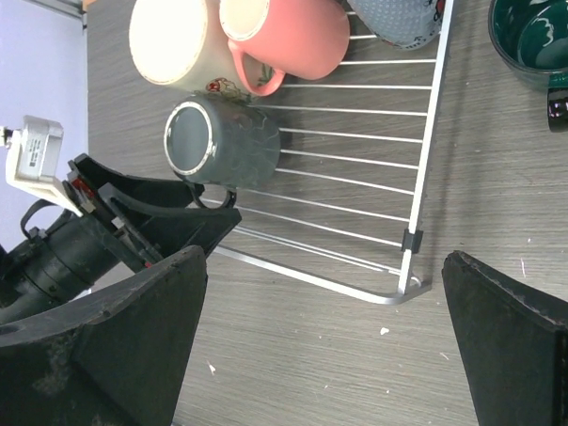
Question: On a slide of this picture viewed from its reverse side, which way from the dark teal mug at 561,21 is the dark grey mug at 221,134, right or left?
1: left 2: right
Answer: 2

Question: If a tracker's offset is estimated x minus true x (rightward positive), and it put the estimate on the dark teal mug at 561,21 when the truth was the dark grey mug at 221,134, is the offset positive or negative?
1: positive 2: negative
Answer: 1

